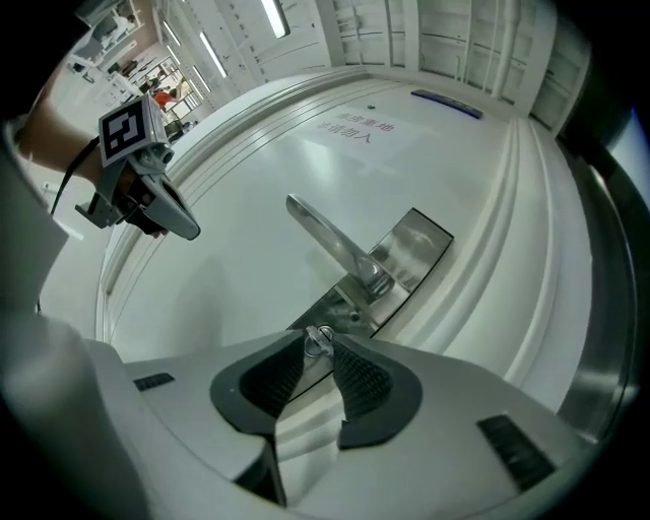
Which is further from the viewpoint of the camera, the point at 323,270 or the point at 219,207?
the point at 219,207

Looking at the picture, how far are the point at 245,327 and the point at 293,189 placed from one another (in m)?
0.238

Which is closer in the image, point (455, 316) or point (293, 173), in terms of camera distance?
point (455, 316)

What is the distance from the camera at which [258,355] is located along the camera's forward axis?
0.224ft

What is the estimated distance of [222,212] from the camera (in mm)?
284

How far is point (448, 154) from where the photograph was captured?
227 millimetres

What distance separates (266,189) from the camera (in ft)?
0.914

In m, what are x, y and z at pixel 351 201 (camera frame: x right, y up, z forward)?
(0.042, 0.087, 0.224)

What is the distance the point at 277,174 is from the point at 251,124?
0.473 metres

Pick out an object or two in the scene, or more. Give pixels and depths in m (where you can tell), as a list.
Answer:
- lever handle (331, 236): 0.129 m
- lock plate (410, 248): 0.174 m
- key (320, 334)
- door (235, 193): 0.300 m

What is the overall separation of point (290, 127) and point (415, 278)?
0.526m

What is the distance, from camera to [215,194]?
322 millimetres

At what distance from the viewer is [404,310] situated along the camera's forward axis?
0.148m

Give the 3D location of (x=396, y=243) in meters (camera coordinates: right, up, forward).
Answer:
(0.091, 0.019, 0.181)

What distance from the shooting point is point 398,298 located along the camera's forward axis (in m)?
0.155

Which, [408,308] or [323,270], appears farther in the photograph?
[323,270]

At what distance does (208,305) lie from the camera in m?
0.207

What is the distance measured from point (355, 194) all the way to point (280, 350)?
0.747ft
